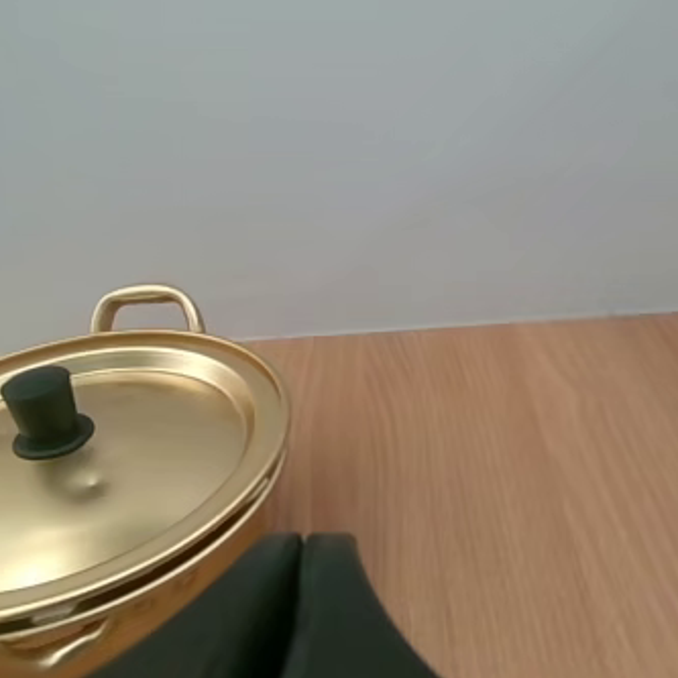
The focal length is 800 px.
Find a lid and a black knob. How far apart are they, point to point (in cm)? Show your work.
Lid: pixel (41, 479), depth ≈ 26.2 cm
Black knob: pixel (37, 393), depth ≈ 26.0 cm
Difference across the image ≈ 2.8 cm
Depth difference = 26.2 - 26.0 = 0.2 cm
Distance = sqrt(difference across the image^2 + depth difference^2) = sqrt(2.8^2 + 0.2^2) = 2.8 cm
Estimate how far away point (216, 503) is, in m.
0.24
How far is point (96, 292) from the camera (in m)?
0.49
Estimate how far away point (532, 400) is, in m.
0.42
